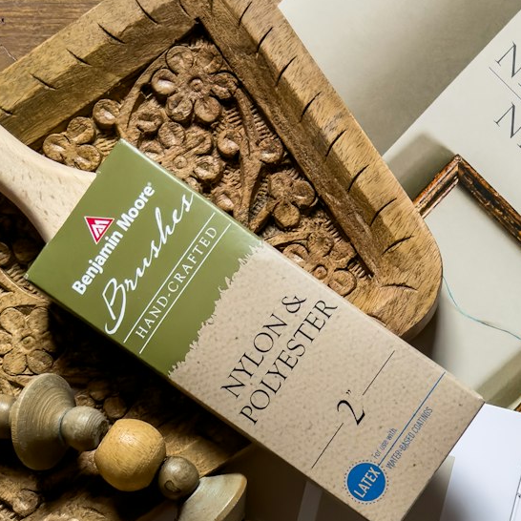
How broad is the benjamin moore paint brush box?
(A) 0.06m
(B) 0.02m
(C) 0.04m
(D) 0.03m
A

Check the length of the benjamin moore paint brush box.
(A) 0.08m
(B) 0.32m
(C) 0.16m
C

